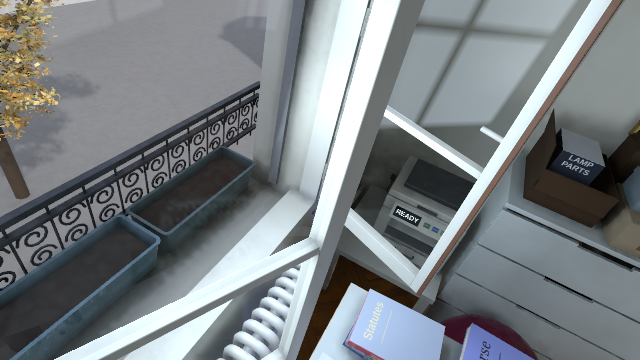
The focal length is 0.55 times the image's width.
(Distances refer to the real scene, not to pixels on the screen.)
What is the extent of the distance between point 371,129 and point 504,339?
1.443 meters

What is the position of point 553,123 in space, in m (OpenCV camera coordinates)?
(0.966, -0.234, 1.496)

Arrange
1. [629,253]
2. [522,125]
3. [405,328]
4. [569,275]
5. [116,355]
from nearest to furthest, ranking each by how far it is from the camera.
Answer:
[116,355] < [522,125] < [405,328] < [629,253] < [569,275]

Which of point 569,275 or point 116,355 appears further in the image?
point 569,275

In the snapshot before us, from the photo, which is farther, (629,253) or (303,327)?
(629,253)

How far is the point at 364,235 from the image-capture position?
4.325 feet

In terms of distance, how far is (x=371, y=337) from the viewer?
111.0cm

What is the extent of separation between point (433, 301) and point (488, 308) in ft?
0.908

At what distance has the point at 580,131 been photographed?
1.664 metres

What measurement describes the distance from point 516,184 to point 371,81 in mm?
1388

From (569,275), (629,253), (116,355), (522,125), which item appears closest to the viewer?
(116,355)

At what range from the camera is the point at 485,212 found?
1743 mm

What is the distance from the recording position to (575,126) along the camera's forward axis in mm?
1663

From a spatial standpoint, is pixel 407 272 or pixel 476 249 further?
pixel 476 249

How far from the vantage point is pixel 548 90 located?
2.428 feet

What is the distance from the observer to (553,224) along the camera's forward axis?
4.611 ft

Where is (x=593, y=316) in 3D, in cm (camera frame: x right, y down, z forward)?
(115.7, 57.7, 153.0)

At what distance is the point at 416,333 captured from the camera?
1.151 meters

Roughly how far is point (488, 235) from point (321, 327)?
39.15 inches

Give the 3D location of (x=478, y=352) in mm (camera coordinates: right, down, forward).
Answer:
(505, 550, 1153)

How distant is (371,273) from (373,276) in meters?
0.024

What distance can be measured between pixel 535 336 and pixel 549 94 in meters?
1.463

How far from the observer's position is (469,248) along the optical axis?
170.3cm
